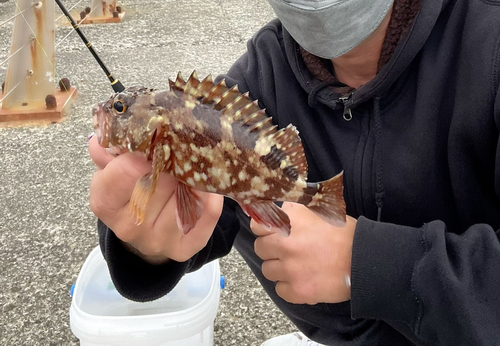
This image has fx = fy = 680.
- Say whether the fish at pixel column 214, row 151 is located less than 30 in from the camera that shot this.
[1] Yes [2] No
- 1
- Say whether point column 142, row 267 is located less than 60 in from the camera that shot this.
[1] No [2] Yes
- 2
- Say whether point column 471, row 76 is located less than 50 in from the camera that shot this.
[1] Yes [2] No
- 1
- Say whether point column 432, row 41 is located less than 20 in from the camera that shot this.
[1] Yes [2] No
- 2
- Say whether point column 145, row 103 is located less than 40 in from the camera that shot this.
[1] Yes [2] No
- 1
